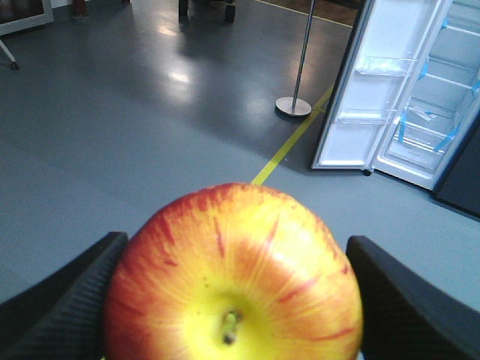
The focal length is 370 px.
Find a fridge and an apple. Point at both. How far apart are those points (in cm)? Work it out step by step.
Fridge: at (403, 105), depth ≈ 200.8 cm
Apple: at (234, 273), depth ≈ 9.0 cm
Offset across the image ≈ 96.1 cm
Depth offset = 200.8 - 9.0 = 191.8 cm
Straight-line distance = √(offset across the image² + depth offset²) = √(96.1² + 191.8²) = 214.5 cm
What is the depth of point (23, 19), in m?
3.128
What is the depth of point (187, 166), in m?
2.103
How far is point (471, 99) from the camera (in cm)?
200.9
